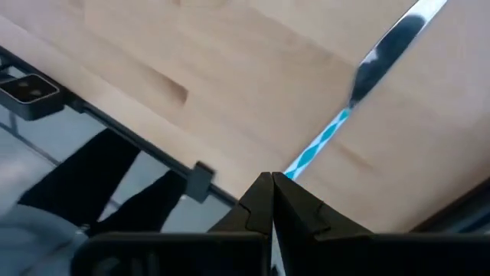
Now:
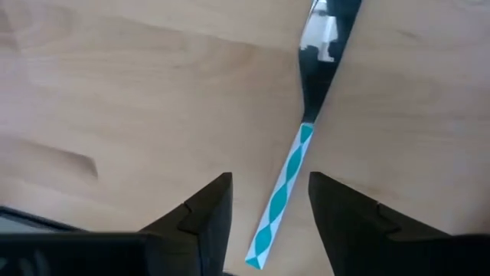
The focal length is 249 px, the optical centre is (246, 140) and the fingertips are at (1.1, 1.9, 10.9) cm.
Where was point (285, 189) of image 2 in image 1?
[315, 148]
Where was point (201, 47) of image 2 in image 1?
[301, 45]
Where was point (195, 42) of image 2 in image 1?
[299, 41]
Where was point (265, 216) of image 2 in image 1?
[294, 163]
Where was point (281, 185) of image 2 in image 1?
[314, 145]
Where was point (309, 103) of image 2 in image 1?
[353, 97]
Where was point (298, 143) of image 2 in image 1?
[336, 120]
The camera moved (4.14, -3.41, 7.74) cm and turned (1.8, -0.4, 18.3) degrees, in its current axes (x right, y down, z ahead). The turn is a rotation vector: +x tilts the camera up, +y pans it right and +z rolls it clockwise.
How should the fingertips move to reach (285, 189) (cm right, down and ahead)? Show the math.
Match in image 1: (315, 148)
Lens distortion: small
With the camera's turn undone = (315, 148) rotated by (-1.8, 0.4, -18.3) degrees = (317, 133)
Parallax in y = 133 − 189 = -56 px
Pixels from centre = 133 − 140 = -7 px
Depth = (focal length × move down − pixels from centre × move ahead) ÷ parallax = (249 × (-3.41) − (-7) × 7.74) ÷ (-56) = (-849.09 − (-54.18)) ÷ (-56) = -794.91 ÷ (-56) = 14.2 cm
Right of the camera = (x − centre x) × depth ÷ focal length = (285 − 246) × 14.2 ÷ 249 = 2.2 cm
Down from the camera = (y − centre y) × depth ÷ focal length = (189 − 140) × 14.2 ÷ 249 = 2.8 cm
From the fingertips = (right, down, depth) − fingertips = (2.2, 2.8, 14.2) − (1.1, 1.9, 10.9) = (1.1, 0.9, 3.3) cm
Between the fingers? no
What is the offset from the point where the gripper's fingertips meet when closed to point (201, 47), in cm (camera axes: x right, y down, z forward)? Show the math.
Match in image 1: (301, 45)
Lens distortion: small
With the camera's turn undone = (301, 45) rotated by (-1.8, 0.4, -18.3) degrees = (271, 41)
Parallax in x = 271 − 201 = 70 px
Pixels from centre = 271 − 246 = 25 px
Depth = (focal length × move right − pixels from centre × move ahead) ÷ parallax = (249 × 4.14 − 25 × 7.74) ÷ 70 = (1030.86 − 193.5) ÷ 70 = 837.36 ÷ 70 = 12.0 cm
Right of the camera = (x − centre x) × depth ÷ focal length = (201 − 246) × 12.0 ÷ 249 = -2.2 cm
Down from the camera = (y − centre y) × depth ÷ focal length = (47 − 140) × 12.0 ÷ 249 = -4.5 cm
From the fingertips = (right, down, depth) − fingertips = (-2.2, -4.5, 12.0) − (1.1, 1.9, 10.9) = (-3.3, -6.4, 1.1) cm
Between the fingers? no
